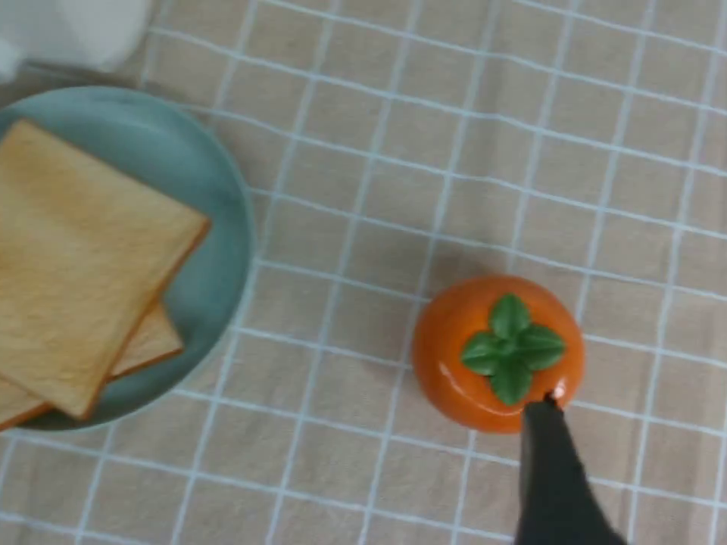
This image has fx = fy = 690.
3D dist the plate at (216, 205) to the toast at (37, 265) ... 96 mm
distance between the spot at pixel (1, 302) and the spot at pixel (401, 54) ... 261 mm
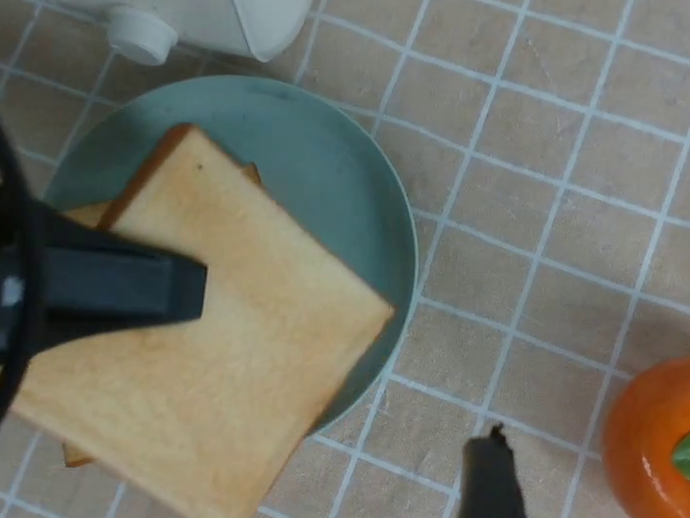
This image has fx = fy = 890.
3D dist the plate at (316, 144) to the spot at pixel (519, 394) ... 156 mm
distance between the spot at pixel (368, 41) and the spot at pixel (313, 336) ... 178 mm
